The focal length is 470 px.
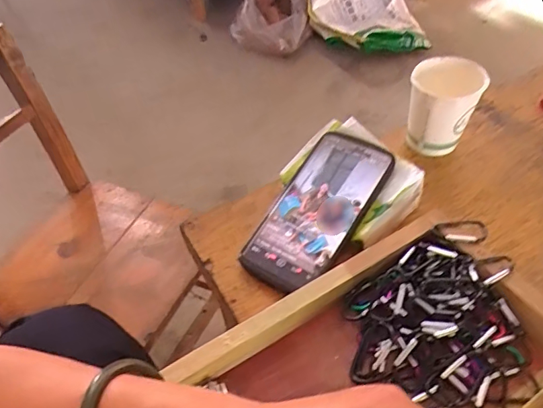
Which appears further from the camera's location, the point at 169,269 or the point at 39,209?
the point at 39,209

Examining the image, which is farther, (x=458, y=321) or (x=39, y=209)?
(x=39, y=209)

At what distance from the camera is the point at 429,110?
48.0cm

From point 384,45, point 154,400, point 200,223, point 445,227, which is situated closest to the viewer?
point 154,400

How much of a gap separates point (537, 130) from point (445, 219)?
0.238m

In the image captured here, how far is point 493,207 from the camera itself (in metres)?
0.472

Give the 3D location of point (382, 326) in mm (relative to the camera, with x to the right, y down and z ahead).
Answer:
(82, 92, 351)

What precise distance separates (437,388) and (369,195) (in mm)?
176

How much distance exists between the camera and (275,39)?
1690 millimetres

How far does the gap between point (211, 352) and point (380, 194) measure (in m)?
0.214

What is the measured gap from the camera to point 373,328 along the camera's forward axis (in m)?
0.355

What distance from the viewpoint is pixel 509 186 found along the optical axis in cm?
49.1

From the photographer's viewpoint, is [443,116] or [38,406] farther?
[443,116]

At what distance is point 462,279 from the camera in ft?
1.182

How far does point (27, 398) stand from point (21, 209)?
3.554 ft

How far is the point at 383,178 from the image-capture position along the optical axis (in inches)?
17.52

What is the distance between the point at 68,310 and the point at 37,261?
1.203 ft

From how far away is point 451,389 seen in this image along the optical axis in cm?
32.7

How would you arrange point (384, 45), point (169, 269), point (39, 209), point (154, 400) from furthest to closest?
point (384, 45) → point (39, 209) → point (169, 269) → point (154, 400)

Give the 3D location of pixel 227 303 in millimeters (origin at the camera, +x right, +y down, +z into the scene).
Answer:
(-38, 85, 398)

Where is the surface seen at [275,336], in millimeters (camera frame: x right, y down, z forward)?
(3, 100, 352)

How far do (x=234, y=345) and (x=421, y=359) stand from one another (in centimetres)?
13.6

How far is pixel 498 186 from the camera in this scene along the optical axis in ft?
1.617
